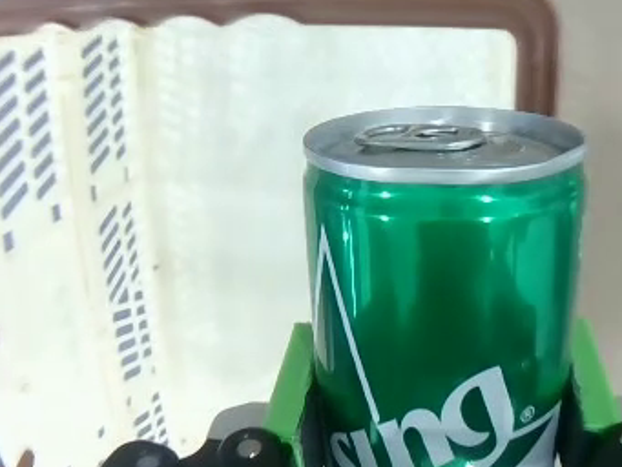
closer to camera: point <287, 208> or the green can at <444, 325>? green can at <444, 325>
